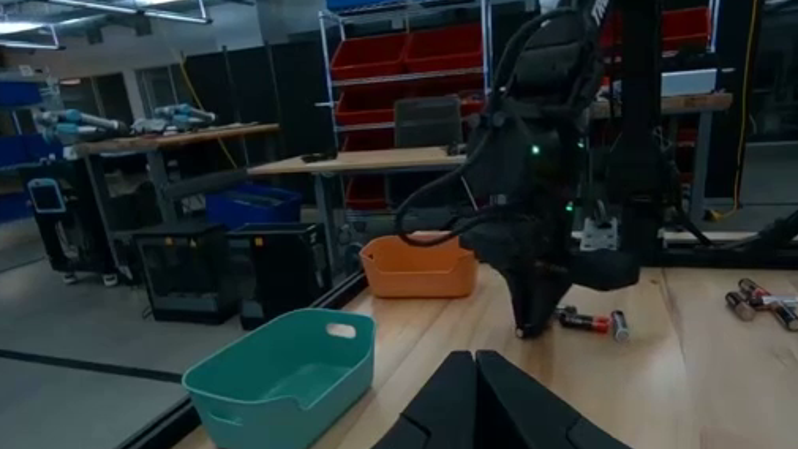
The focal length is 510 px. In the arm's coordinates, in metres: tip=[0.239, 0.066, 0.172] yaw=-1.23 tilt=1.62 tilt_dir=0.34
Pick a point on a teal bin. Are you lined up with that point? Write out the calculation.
Teal bin: at (253, 380)
Spot straight below the gripper: below the picture
Offset right in the picture ~ -0.173 m
Offset up in the picture ~ 0.305 m
Picture right, in the arm's axes = (cos(yaw), sin(yaw)) = (cos(-1.23), sin(-1.23)) = (0.334, -0.942)
Picture up, in the arm's axes = (-sin(yaw), cos(yaw)) = (0.942, 0.334)
Move = offset right * picture right + offset up * picture up = -0.173 * (0.334, -0.942) + 0.305 * (0.942, 0.334) = (0.230, 0.265) m
New position = tip + move = (0.239, 0.066) + (0.230, 0.265) = (0.469, 0.331) m
Distance to move = sqrt(0.230**2 + 0.265**2) = 0.351 m
Lined up (within 0.02 m)? 0.351 >= 0.02, so no
